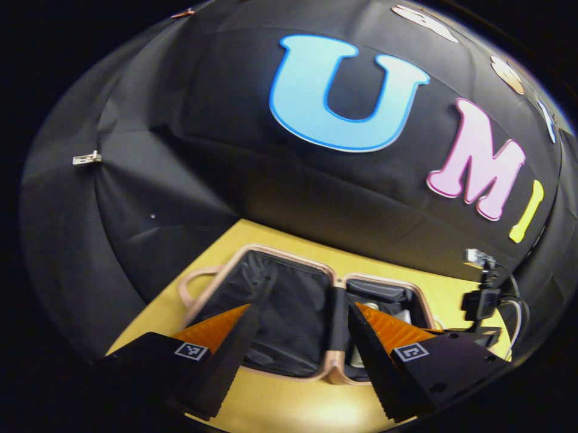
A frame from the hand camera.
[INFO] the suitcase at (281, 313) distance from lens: 31 centimeters
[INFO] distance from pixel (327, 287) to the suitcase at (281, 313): 13 centimeters
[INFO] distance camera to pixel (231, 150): 42 centimeters
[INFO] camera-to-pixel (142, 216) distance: 48 centimeters
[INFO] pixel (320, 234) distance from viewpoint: 59 centimeters
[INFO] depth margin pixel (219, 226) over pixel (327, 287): 22 centimeters
